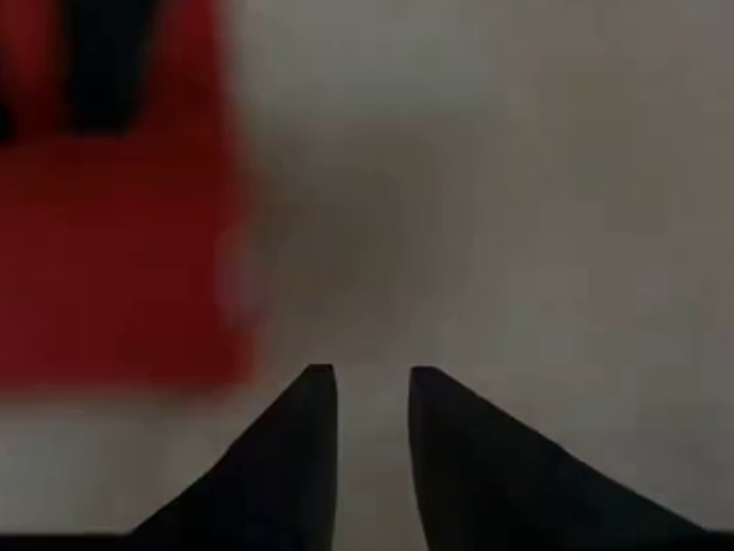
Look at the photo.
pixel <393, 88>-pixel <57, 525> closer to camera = Pixel <57, 525>
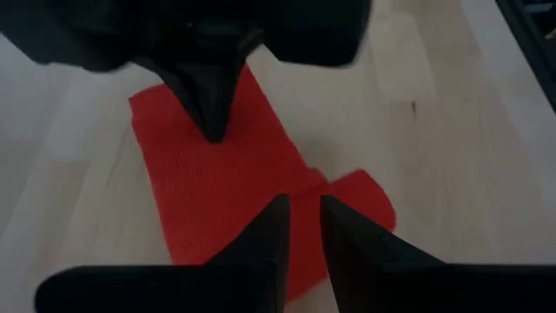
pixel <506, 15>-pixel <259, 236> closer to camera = Pixel <259, 236>
